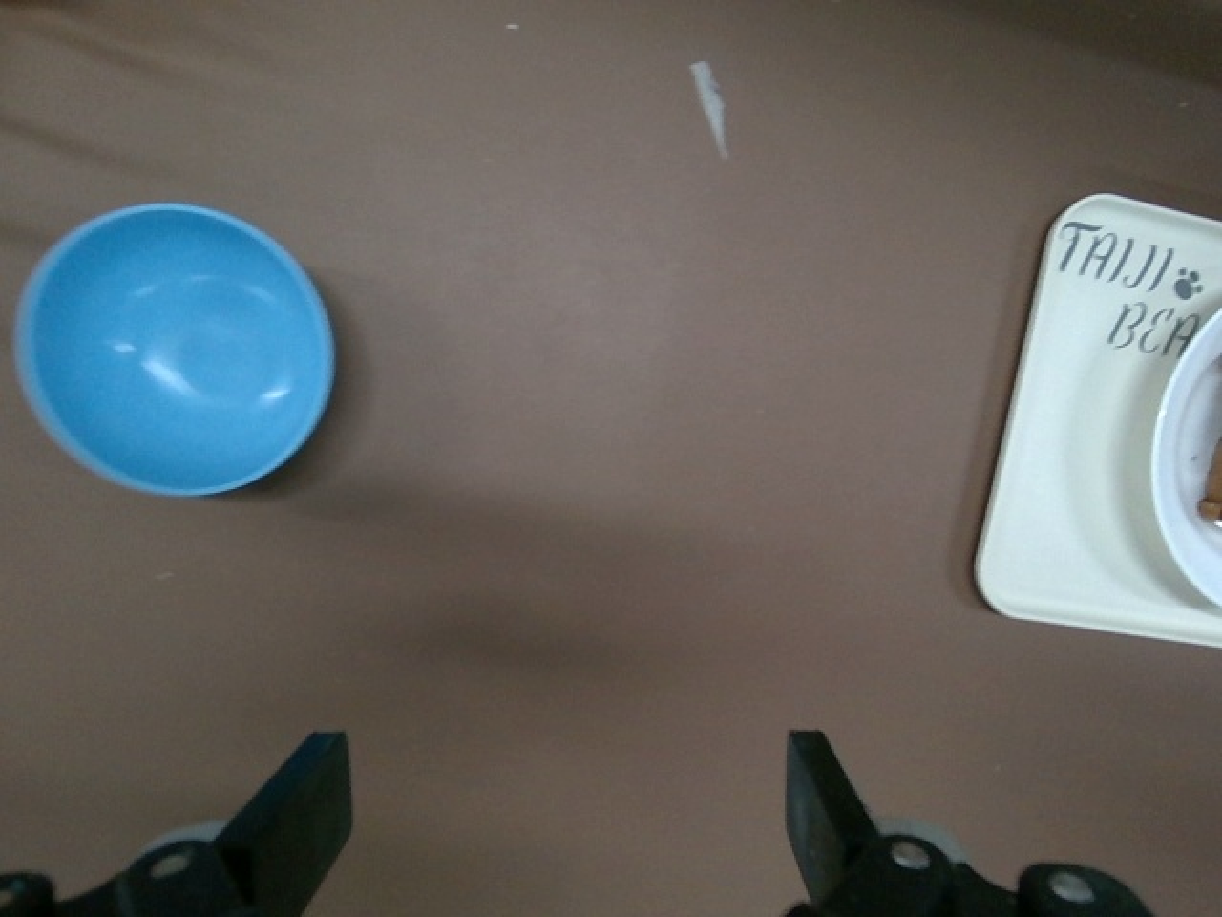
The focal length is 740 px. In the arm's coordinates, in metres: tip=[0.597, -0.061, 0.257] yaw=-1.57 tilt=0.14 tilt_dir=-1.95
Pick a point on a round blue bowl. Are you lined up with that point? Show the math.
Round blue bowl: at (176, 348)
Spot straight below the gripper: (540, 513)
Offset right in the picture ~ -0.183 m
Offset up in the picture ~ 0.096 m
Picture right, in the arm's axes = (cos(yaw), sin(yaw)) = (cos(-1.57), sin(-1.57)) = (0.001, -1.000)
Picture up, in the arm's axes = (-sin(yaw), cos(yaw)) = (1.000, 0.001)
Move = offset right * picture right + offset up * picture up = -0.183 * (0.001, -1.000) + 0.096 * (1.000, 0.001) = (0.096, 0.183) m
New position = tip + move = (0.597, -0.061) + (0.096, 0.183) = (0.693, 0.122) m
Length of the move = sqrt(0.096**2 + 0.183**2) = 0.207 m
Lined up (within 0.02 m)? 0.207 >= 0.02, so no
